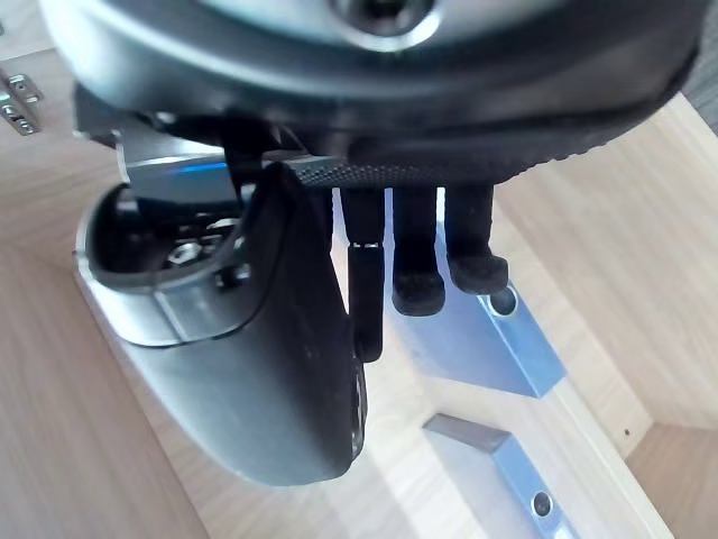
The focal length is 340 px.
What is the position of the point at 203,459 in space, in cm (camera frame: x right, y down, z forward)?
(-21.2, 23.9, 45.0)

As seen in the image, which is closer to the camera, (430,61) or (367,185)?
(430,61)

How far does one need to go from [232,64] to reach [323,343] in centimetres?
4.5

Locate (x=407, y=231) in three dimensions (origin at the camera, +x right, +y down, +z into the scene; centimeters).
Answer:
(1.7, -1.8, 13.2)

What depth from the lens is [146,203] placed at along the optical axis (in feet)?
0.161

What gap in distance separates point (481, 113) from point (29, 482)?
32.2 cm

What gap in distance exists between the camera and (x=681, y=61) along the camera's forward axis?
45 millimetres

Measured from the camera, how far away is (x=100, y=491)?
277 millimetres

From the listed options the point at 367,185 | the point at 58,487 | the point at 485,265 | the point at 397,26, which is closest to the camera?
the point at 397,26

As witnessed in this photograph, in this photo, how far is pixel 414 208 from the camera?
5.01 inches

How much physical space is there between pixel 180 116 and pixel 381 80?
1.07 inches

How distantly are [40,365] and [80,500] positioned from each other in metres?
0.116

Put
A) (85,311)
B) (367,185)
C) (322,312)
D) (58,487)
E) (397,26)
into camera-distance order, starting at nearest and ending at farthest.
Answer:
1. (397,26)
2. (322,312)
3. (367,185)
4. (58,487)
5. (85,311)

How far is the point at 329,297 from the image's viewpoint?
2.64 inches

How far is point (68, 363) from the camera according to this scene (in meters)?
0.326

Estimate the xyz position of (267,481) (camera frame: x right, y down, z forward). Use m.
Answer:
(-0.021, 0.043, 0.072)

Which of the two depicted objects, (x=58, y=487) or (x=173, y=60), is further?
(x=58, y=487)

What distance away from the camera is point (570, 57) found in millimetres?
42

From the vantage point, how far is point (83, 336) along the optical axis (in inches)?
14.59

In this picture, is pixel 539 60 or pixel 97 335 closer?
pixel 539 60

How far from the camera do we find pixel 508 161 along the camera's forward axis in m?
0.066

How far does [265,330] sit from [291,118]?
0.030 metres

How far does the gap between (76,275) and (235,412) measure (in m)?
0.481
